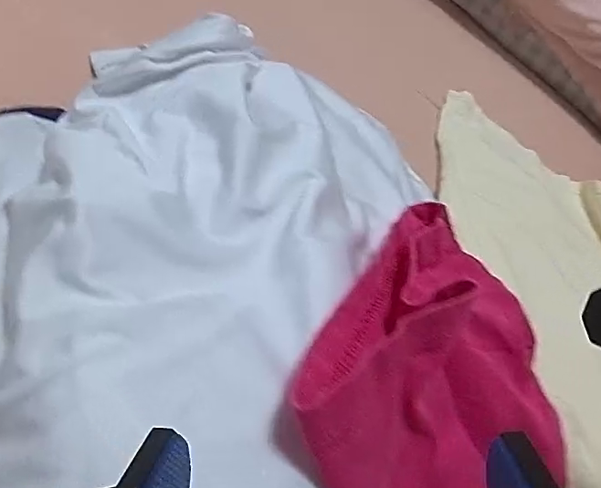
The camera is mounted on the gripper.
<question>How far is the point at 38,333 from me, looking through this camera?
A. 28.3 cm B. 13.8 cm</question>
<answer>B</answer>
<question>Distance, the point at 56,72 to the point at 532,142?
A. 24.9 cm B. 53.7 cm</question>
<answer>B</answer>
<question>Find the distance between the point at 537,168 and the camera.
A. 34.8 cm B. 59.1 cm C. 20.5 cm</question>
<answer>B</answer>
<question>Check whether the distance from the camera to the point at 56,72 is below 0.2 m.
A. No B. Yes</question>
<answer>A</answer>
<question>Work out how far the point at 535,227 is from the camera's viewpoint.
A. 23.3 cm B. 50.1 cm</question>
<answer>B</answer>
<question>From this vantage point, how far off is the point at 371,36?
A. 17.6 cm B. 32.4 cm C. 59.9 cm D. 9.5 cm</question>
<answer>C</answer>
